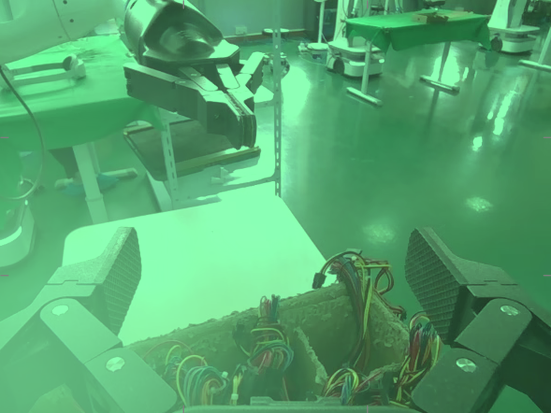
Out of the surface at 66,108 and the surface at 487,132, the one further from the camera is the surface at 487,132.
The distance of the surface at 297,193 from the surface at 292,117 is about 1.36m.
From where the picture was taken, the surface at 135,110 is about 1.44m away.
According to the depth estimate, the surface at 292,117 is 3.78m from the camera.
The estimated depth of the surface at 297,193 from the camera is 2.64m.
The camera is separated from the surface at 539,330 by 0.10m.
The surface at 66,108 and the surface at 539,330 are 1.52m apart.
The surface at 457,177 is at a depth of 2.84m.
